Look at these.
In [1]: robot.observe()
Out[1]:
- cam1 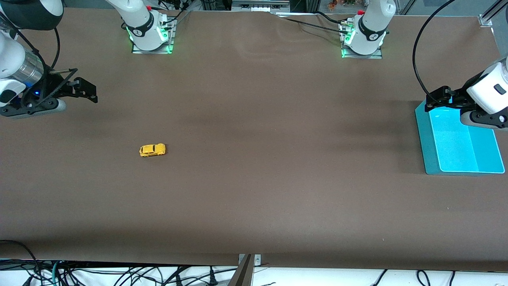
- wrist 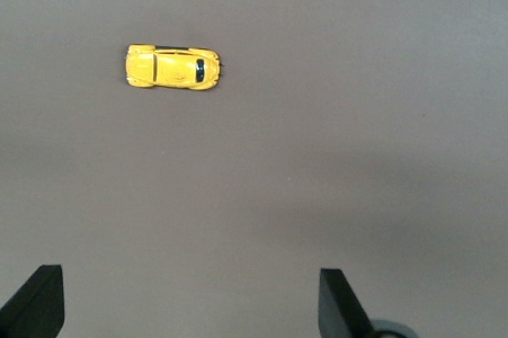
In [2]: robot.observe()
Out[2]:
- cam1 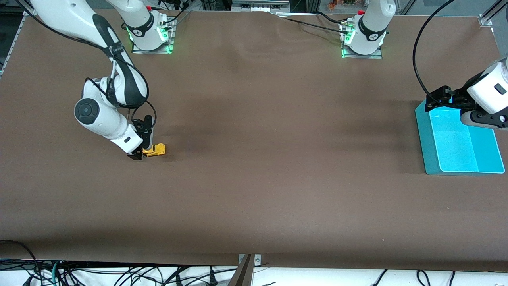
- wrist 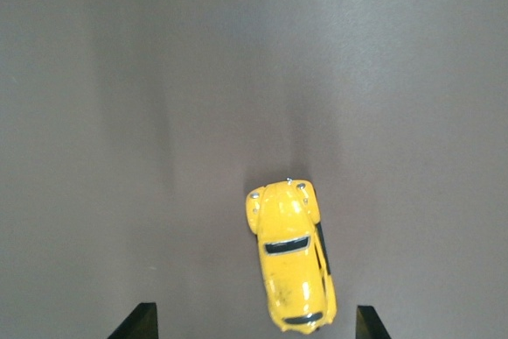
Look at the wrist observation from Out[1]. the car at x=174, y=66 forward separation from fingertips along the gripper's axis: 32 centimeters
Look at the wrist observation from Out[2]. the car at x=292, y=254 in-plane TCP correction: 2 centimeters right, 1 centimeter up
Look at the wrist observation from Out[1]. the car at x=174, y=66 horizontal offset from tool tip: 4 centimeters left
